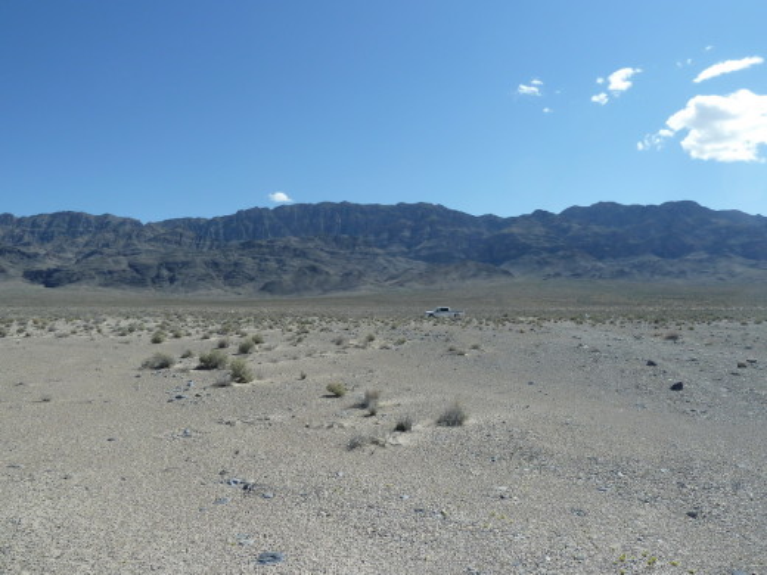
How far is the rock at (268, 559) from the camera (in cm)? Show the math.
Edges: (256, 558), (283, 558)
True span ≈ 26.9 cm
Span in pixels = 283 - 256 = 27 px
Focal length ≈ 630 px
Depth = focal length × true span / span in pixels = 630 × 26.9 / 27 = 627.7 cm
